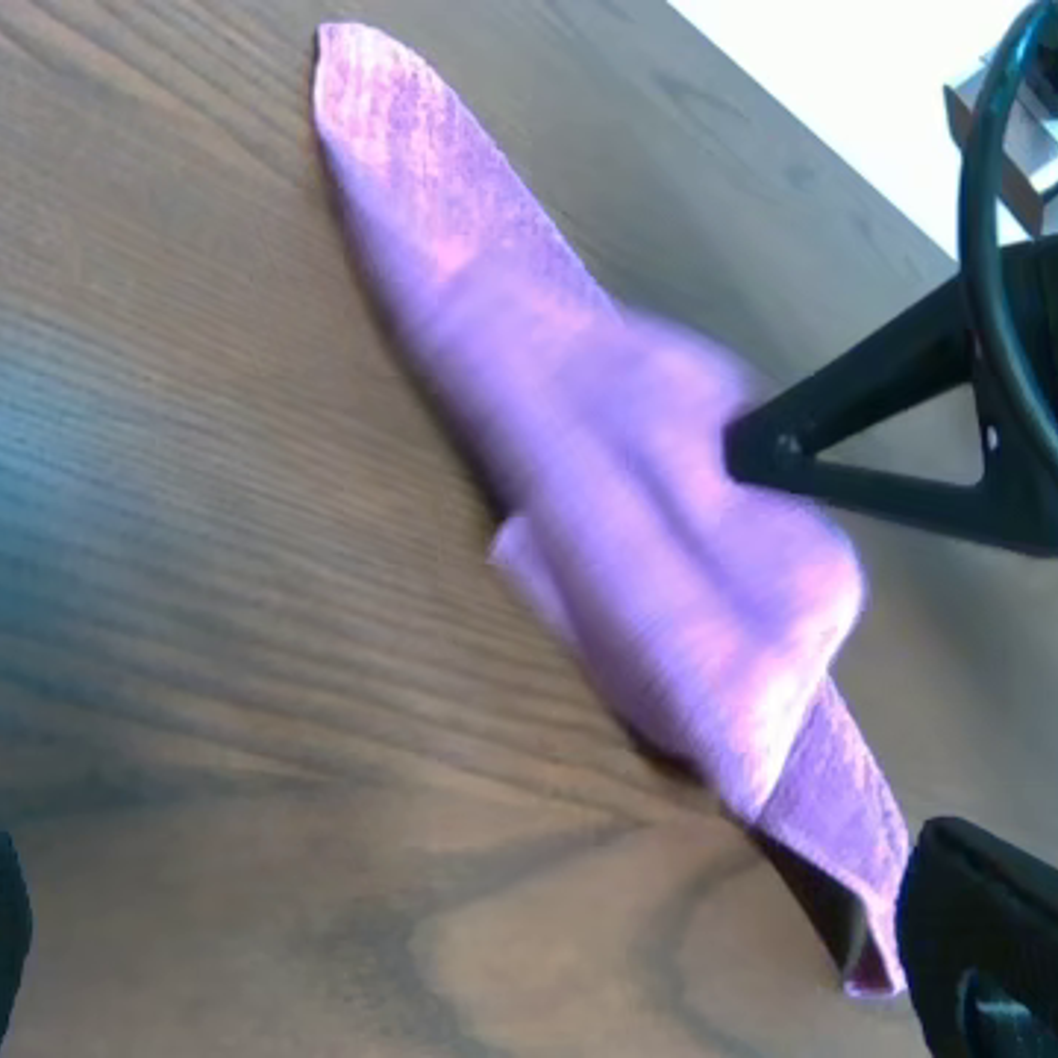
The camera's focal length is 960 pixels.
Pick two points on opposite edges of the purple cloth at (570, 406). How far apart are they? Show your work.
Physical span ≈ 32.4 cm
Opposite edges: (315, 85), (904, 826)
Apparent span = √((904 - 315)² + (826 - 85)²) = 947 px
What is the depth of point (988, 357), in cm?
18.8
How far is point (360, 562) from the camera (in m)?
0.26
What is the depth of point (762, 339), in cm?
49.1
